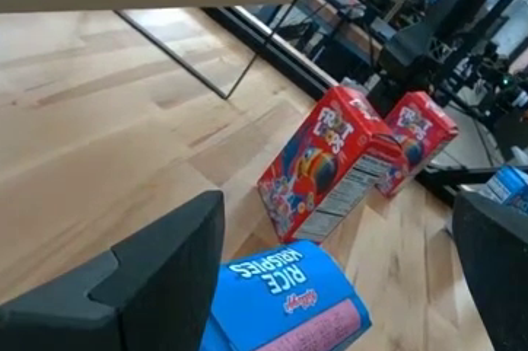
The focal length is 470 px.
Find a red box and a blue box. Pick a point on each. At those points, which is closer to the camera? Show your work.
Red box: pixel (339, 152), depth ≈ 37.5 cm
Blue box: pixel (514, 188), depth ≈ 60.0 cm
Compare the depths: 37.5 < 60.0
Answer: red box
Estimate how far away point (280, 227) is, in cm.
40.2
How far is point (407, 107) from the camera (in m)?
0.60
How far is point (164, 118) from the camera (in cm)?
43.7
